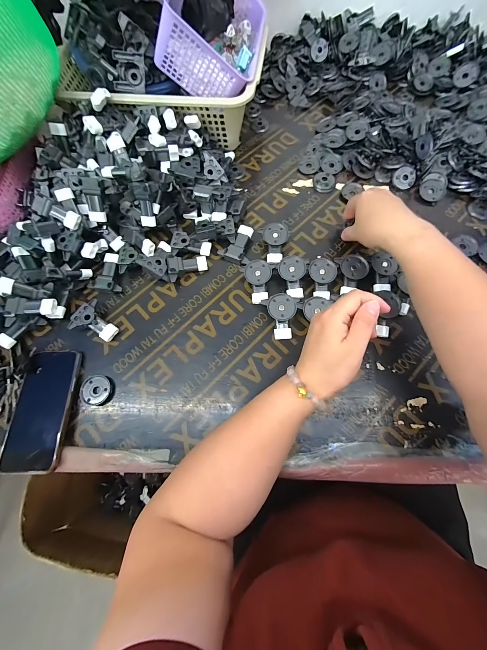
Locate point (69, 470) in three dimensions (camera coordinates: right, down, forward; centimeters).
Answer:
(-22.9, 19.1, 34.1)

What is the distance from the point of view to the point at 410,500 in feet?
1.496

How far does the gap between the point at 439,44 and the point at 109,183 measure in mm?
784

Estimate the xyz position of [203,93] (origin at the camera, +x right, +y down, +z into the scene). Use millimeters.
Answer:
(-71, -407, 458)

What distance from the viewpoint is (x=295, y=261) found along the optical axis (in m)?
0.414

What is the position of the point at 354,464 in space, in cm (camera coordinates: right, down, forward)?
(14.2, 17.9, 33.4)

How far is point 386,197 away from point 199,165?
0.302 metres

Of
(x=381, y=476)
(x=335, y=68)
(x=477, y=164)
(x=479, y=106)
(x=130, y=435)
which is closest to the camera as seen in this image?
(x=381, y=476)

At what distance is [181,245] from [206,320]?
138 mm

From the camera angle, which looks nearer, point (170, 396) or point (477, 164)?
point (170, 396)

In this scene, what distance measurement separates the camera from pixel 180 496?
0.277 m

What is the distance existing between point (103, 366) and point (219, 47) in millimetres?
580

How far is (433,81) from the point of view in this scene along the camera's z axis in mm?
574

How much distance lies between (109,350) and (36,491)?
0.373 meters

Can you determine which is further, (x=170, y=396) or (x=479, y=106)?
(x=479, y=106)

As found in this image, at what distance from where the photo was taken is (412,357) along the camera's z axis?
0.383 meters

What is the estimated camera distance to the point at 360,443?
350 mm

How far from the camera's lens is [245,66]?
0.457 m

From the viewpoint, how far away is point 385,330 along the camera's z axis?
382mm

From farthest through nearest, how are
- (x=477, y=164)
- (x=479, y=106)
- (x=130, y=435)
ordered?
(x=479, y=106) → (x=477, y=164) → (x=130, y=435)

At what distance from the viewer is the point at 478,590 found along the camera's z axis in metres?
0.199

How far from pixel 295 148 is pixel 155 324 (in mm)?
458
